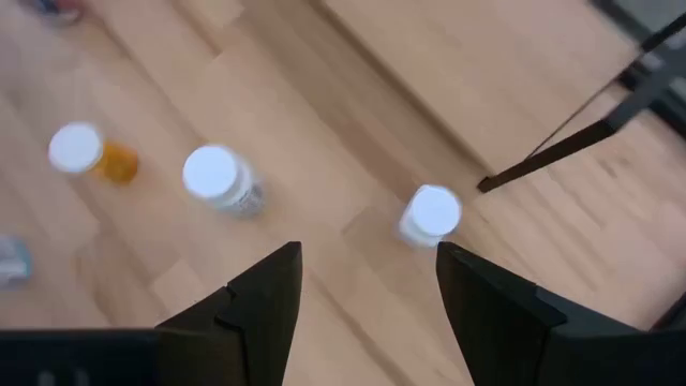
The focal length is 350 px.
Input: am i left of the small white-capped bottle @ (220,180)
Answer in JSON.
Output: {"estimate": false}
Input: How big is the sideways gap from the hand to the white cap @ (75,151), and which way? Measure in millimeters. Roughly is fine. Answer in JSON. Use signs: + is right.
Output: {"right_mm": -247}
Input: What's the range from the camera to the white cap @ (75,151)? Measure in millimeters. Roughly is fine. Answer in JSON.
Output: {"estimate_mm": 307}
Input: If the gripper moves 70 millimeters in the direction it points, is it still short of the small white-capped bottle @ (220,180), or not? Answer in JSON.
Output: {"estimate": true}
